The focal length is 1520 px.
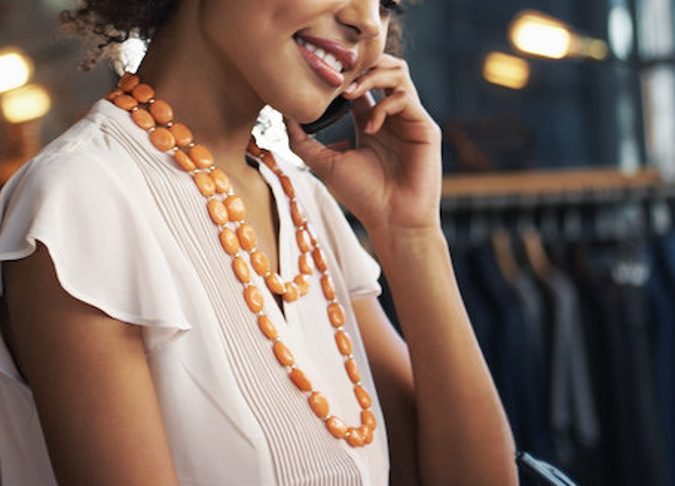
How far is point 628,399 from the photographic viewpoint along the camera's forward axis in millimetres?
3410

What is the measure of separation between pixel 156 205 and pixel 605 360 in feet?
7.39

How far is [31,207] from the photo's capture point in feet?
4.09

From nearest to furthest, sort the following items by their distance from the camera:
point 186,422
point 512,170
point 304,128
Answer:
point 186,422, point 304,128, point 512,170

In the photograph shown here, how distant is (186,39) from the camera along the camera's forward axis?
59.0 inches

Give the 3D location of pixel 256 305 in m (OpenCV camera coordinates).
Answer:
(-0.07, 0.06, 1.38)

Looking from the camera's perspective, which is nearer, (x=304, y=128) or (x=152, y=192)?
(x=152, y=192)

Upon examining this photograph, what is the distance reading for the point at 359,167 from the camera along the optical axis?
159 cm

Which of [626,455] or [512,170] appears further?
[512,170]

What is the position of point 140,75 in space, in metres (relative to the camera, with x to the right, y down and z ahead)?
(-0.20, -0.17, 1.51)

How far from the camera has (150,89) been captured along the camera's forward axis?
1.46m

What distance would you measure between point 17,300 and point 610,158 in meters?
3.24

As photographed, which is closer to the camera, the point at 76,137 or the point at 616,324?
the point at 76,137

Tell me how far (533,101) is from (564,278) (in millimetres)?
882

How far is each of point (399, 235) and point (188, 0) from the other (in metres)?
0.32

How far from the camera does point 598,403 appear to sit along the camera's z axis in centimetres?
347

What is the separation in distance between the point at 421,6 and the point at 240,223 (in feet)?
9.44

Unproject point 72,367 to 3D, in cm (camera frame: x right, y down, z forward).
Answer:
(-21, 10, 119)

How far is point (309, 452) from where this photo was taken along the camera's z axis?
4.37 feet

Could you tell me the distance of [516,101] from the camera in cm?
426

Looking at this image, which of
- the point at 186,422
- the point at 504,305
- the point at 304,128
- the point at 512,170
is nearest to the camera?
the point at 186,422

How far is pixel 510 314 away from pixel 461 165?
1.92ft

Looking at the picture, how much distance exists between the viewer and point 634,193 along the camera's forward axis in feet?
12.3
